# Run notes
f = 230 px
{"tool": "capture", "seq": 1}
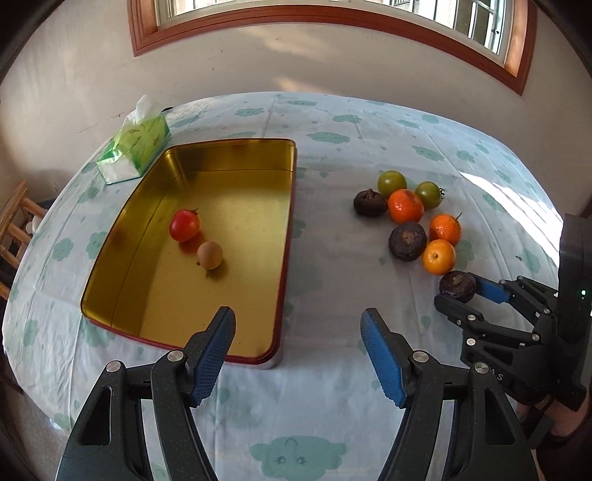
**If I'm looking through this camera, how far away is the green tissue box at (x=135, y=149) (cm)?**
26.7 cm.

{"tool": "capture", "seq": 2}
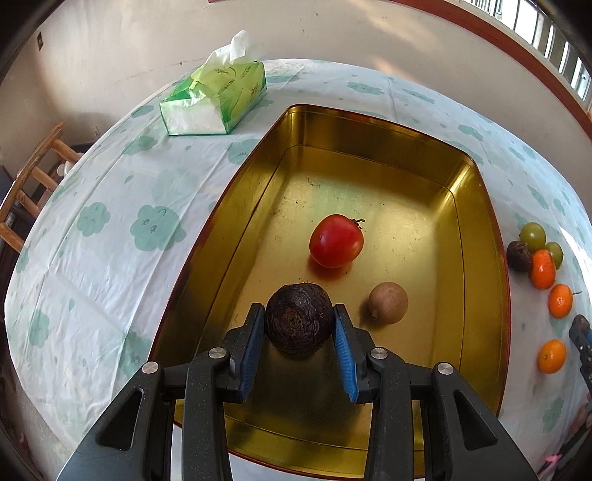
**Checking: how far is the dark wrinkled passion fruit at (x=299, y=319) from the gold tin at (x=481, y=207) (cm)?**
15.7 cm.

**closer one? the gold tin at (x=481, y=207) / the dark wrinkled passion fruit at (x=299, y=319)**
The dark wrinkled passion fruit.

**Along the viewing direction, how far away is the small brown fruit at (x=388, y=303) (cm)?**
11.8 cm.

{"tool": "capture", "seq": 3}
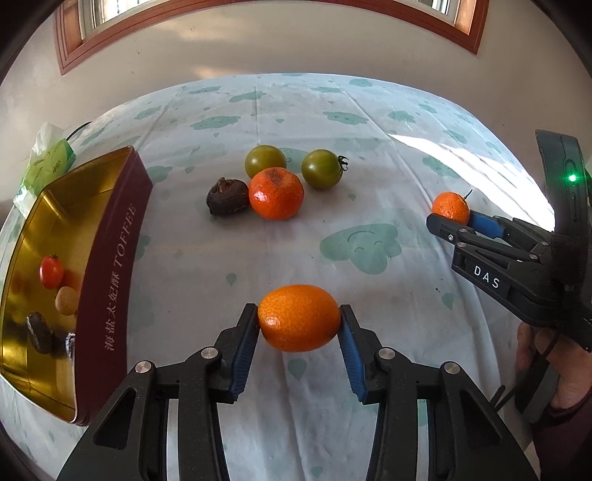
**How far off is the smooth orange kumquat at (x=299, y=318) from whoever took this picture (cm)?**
9.8 cm.

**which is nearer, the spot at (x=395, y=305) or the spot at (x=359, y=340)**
The spot at (x=359, y=340).

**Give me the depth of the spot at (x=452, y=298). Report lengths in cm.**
15.1 cm.

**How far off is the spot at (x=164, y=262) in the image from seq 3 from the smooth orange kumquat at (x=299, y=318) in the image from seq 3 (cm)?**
12.1 cm.

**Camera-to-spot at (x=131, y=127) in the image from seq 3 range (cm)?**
28.0 cm.

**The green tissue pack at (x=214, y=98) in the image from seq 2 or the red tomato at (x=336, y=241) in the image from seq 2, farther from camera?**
The green tissue pack.

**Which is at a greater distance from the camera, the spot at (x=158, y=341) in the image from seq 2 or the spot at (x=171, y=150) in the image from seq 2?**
The spot at (x=171, y=150) in the image from seq 2.

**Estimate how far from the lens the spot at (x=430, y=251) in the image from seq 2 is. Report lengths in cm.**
15.9 cm.

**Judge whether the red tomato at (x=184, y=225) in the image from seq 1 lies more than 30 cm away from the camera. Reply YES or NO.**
NO.

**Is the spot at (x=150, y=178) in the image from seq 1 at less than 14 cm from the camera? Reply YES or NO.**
NO.

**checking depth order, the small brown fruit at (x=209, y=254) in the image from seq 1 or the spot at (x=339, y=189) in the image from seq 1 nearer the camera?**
The small brown fruit at (x=209, y=254) in the image from seq 1.

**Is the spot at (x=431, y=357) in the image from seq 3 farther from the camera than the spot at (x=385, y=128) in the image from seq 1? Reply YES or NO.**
NO.

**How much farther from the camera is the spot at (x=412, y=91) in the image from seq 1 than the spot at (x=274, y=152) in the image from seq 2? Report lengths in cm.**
40.1 cm.

